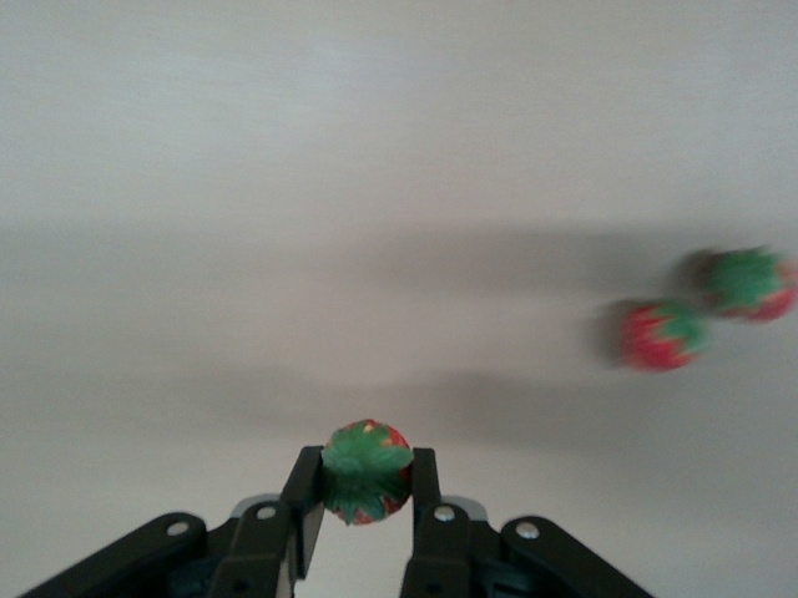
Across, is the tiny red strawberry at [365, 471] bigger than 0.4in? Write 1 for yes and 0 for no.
1
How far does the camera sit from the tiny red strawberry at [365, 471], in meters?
0.137
